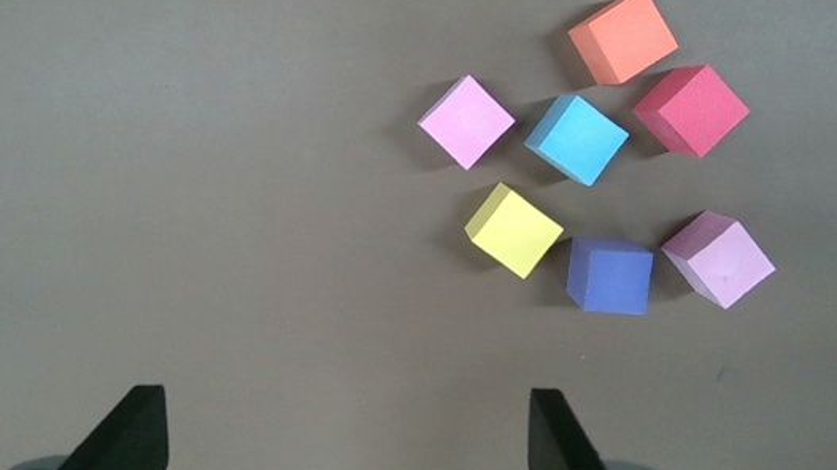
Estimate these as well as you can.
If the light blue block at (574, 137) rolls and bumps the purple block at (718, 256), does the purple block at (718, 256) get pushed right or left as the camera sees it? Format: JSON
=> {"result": "right"}
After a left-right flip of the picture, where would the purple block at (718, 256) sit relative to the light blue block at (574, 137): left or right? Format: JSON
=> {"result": "left"}
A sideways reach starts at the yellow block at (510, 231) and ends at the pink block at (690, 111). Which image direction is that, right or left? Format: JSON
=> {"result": "right"}
